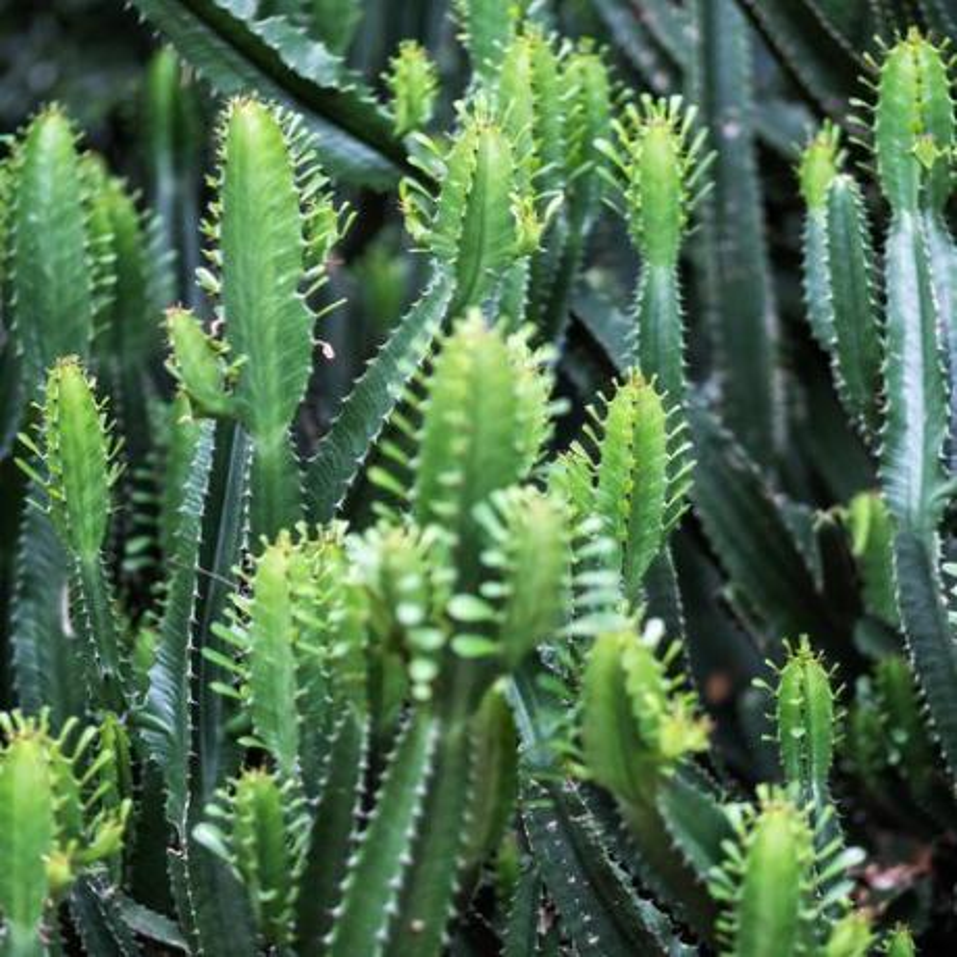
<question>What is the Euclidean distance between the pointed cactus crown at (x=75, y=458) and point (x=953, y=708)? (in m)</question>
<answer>Roughly 0.5 metres.</answer>
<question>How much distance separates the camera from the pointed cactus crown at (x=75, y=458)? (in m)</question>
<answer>Roughly 1.4 metres from the viewpoint.</answer>
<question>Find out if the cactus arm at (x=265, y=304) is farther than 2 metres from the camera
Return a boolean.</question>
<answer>false</answer>
